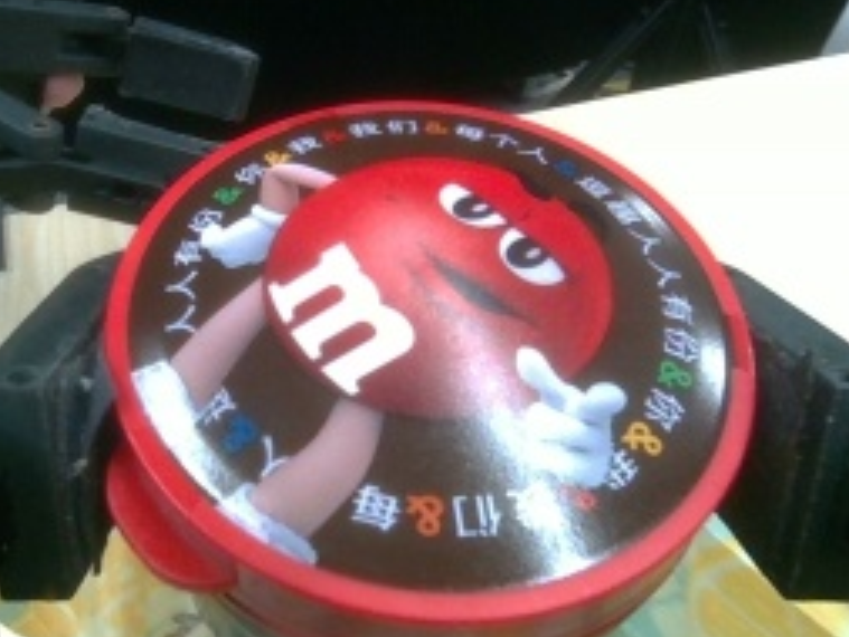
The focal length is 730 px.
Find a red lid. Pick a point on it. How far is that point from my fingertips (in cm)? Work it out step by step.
Where the fingertips would meet: pixel (388, 283), depth ≈ 11.2 cm
Red lid: pixel (424, 353), depth ≈ 7.4 cm
Forward = object depth − fingertip depth = 7.4 − 11.2 = -3.8 cm
Right of the fingertips ≈ 0.1 cm
Down from the fingertips ≈ 0.5 cm
Straight-line distance = √(forward² + right² + down²) = √((-3.8)² + 0.1² + 0.5²) = 3.8 cm
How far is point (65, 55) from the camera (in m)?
0.211
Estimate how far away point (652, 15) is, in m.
1.334
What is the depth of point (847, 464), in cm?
6.9
